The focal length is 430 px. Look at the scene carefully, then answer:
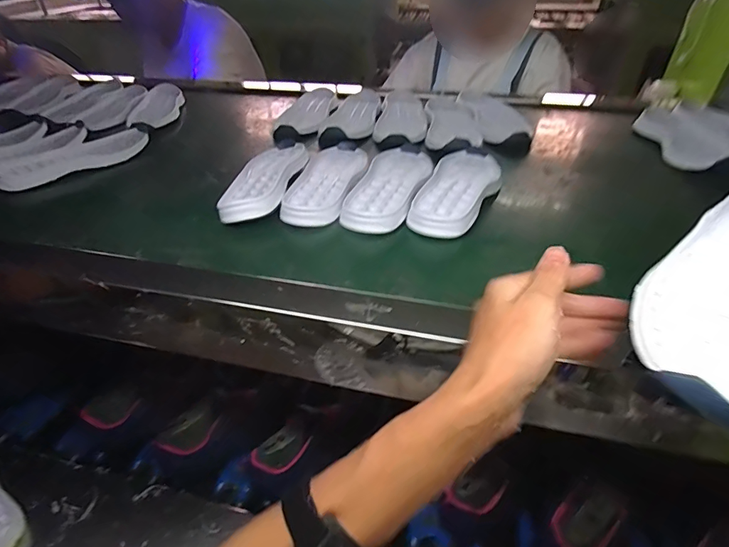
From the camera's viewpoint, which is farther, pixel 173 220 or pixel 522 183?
pixel 522 183

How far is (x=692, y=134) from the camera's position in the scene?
694 mm

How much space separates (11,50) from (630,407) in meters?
2.03

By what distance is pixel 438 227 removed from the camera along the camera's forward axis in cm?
48.5

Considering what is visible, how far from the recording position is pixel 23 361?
0.76m

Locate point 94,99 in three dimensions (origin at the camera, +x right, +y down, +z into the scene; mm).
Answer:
(-539, -347, 826)

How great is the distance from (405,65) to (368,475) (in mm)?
1279

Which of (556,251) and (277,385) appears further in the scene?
(277,385)

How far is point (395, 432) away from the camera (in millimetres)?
263

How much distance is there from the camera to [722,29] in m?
0.85

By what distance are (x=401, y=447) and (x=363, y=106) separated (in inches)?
26.95

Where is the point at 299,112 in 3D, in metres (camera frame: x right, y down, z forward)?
(-0.123, -0.299, 0.798)

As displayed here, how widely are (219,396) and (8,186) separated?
41.3 cm

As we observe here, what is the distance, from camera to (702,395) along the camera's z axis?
0.24 meters

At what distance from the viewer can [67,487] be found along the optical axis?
573 millimetres

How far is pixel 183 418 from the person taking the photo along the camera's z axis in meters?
0.60

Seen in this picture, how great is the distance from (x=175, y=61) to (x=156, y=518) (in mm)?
1314

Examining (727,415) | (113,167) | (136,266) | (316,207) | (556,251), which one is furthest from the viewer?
(113,167)

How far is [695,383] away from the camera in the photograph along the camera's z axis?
23.8 centimetres

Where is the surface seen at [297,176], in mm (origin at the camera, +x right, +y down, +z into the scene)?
(-87, -124, 549)

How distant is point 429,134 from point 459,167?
0.436ft

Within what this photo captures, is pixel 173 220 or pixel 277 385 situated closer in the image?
pixel 173 220

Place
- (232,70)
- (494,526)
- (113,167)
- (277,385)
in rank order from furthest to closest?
(232,70) > (277,385) > (113,167) > (494,526)
